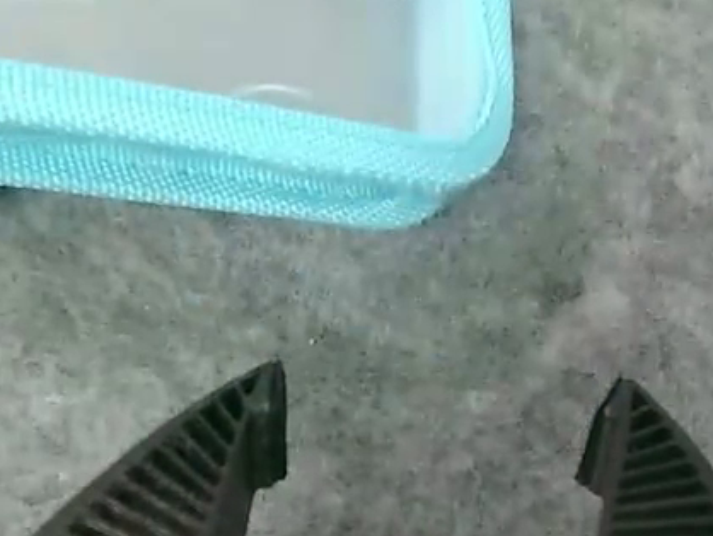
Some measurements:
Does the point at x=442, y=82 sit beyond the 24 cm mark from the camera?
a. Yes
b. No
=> b
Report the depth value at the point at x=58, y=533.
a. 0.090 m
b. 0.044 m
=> a
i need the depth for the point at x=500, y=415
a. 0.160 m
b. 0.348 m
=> a
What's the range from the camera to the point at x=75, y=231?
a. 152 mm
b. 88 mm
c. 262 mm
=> a
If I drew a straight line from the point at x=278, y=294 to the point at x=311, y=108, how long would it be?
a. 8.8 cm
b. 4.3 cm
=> b
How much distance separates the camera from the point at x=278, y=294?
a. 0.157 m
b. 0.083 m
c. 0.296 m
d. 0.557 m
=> a
